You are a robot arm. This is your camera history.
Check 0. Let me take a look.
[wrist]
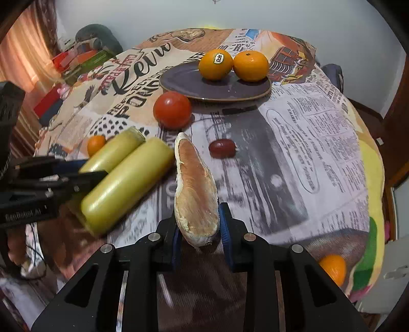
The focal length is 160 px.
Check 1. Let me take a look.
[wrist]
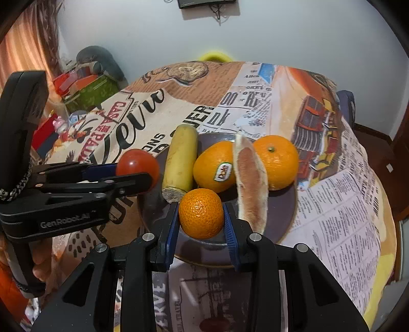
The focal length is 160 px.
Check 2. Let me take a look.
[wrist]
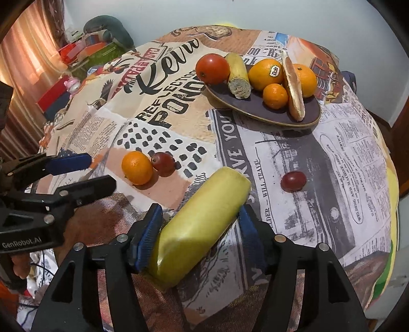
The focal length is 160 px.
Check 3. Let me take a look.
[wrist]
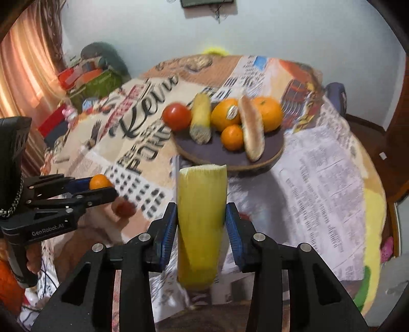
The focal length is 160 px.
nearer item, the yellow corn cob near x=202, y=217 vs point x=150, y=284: the yellow corn cob near x=202, y=217
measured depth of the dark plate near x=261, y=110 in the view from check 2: 19.5 centimeters
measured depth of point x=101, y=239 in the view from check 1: 16.4 centimeters
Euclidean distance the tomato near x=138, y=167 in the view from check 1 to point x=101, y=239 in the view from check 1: 11.9 centimeters
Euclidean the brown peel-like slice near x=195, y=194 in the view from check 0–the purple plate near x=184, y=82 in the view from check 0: 22.7 centimeters
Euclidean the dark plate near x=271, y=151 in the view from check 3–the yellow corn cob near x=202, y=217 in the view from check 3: 16.5 centimeters
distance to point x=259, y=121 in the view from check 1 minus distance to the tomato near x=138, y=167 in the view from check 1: 12.6 centimeters
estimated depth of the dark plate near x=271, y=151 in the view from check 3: 21.8 centimeters
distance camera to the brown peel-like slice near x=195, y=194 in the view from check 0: 10.6 centimeters
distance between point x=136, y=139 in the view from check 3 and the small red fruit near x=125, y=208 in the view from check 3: 15.3 centimeters
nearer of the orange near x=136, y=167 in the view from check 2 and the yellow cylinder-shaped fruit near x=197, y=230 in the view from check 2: the yellow cylinder-shaped fruit
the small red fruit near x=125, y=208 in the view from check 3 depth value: 19.2 centimeters
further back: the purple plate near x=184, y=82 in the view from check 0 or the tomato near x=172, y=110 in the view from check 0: the purple plate
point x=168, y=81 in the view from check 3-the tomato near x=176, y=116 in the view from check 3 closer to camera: the tomato near x=176, y=116 in the view from check 3
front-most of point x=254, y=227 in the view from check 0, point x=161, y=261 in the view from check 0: point x=161, y=261 in the view from check 0
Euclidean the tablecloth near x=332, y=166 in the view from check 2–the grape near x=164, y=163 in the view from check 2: 19.9 centimeters
